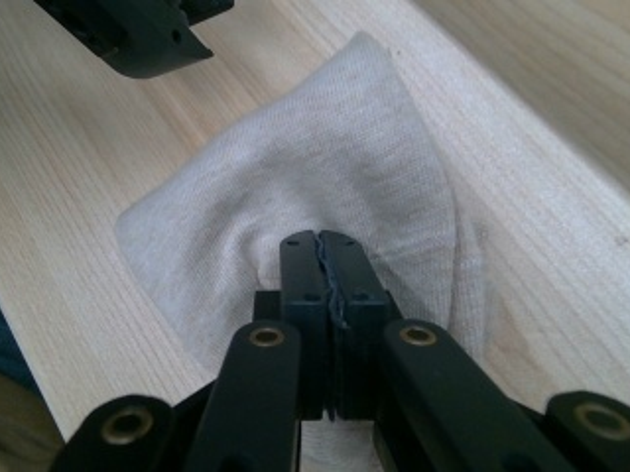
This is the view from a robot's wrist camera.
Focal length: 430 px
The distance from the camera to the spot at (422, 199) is 104 millimeters.
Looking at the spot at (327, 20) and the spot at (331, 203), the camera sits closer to the spot at (331, 203).
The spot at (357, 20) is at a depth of 138 millimeters.
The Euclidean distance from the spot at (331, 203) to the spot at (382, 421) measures 55 millimeters.
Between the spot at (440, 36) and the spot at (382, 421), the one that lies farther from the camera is the spot at (440, 36).
